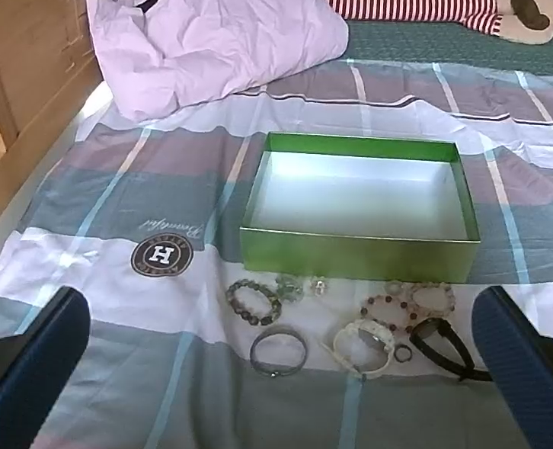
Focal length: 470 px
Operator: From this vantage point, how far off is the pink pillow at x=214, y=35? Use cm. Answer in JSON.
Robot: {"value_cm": 86.2}
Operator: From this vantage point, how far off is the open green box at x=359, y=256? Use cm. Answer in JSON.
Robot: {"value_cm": 52.9}
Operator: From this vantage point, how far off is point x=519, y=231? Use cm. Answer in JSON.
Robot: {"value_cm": 59.4}
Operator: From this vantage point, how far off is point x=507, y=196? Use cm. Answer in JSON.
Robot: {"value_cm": 64.9}
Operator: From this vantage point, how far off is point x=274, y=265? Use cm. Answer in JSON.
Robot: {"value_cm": 55.9}
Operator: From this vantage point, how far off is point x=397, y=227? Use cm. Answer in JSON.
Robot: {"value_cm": 61.8}
